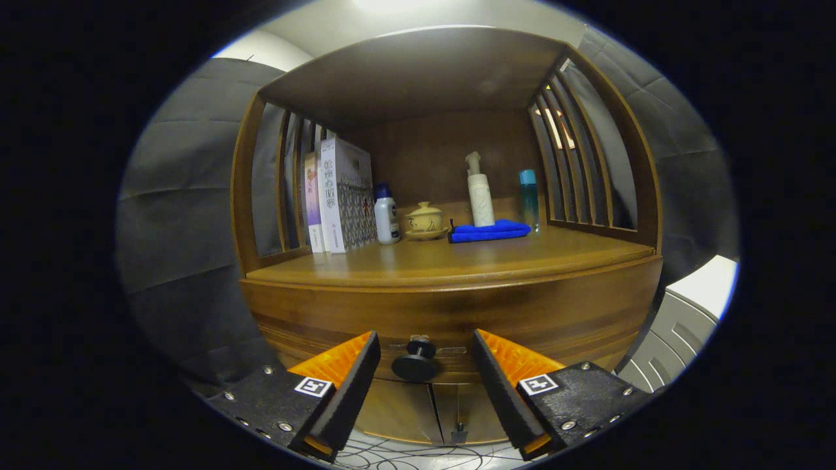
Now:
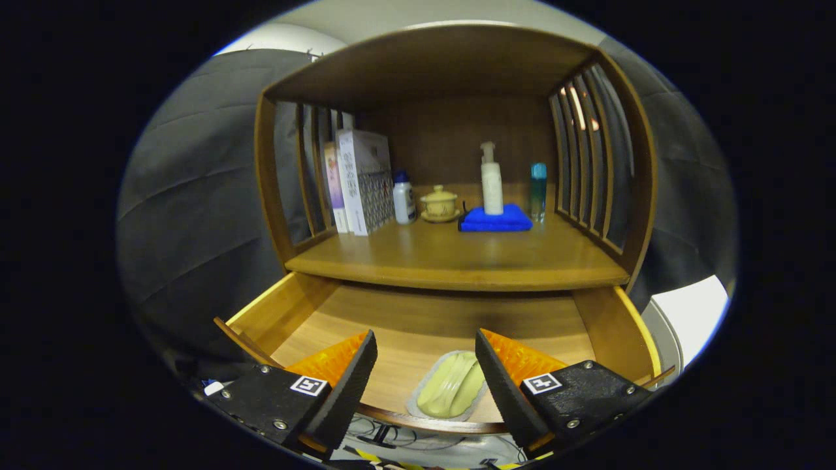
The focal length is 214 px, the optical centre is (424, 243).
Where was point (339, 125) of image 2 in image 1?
[322, 138]
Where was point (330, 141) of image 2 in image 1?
[311, 152]
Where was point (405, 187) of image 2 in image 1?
[387, 201]
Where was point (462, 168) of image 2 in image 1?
[448, 186]
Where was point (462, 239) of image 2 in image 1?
[453, 251]
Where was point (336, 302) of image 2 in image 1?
hidden
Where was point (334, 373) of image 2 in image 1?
on the gripper
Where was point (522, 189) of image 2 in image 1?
[512, 203]
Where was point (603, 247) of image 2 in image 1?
[611, 236]
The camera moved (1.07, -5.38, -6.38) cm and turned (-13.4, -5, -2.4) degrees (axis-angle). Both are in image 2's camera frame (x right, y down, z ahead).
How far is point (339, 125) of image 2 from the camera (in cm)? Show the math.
In image 1: (322, 138)
Lens distortion: too large to triangulate
Estimated depth ≈ 43.5 cm
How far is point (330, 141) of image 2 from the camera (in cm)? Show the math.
In image 1: (311, 152)
Lens distortion: too large to triangulate
Estimated depth ≈ 39.4 cm
